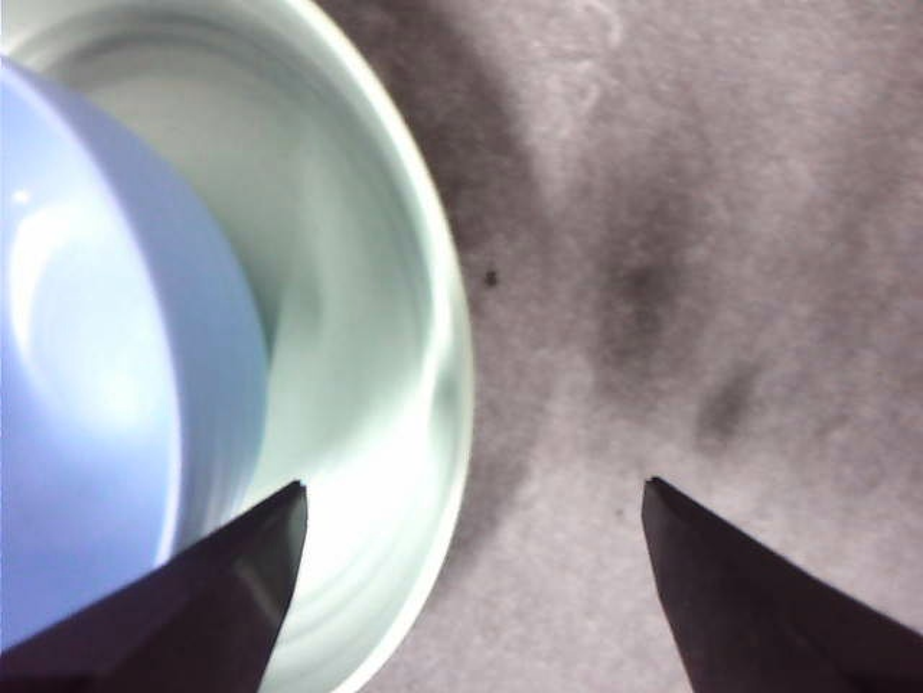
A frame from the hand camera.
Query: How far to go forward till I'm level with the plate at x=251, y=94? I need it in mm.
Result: Approx. 67mm.
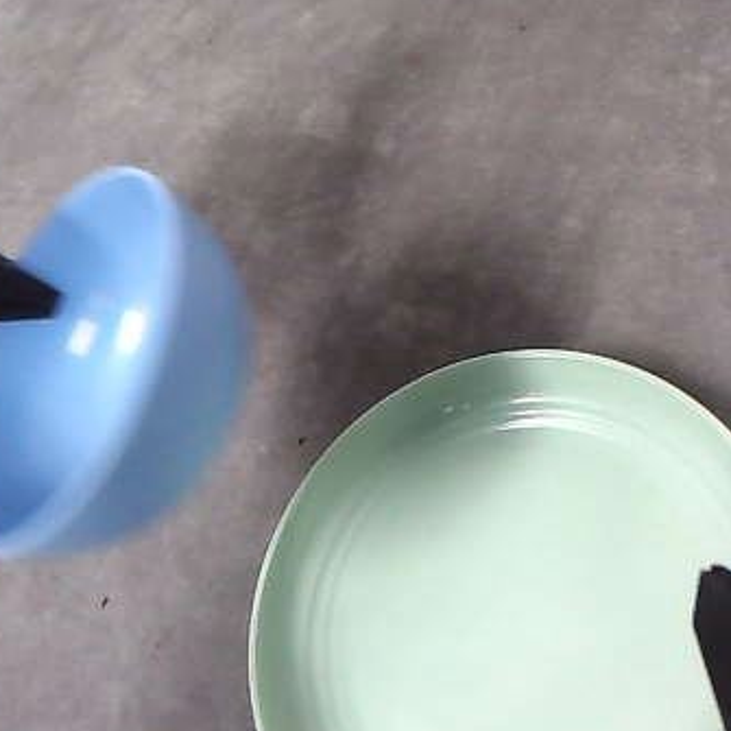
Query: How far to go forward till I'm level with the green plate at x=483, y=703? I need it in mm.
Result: Approx. 175mm.
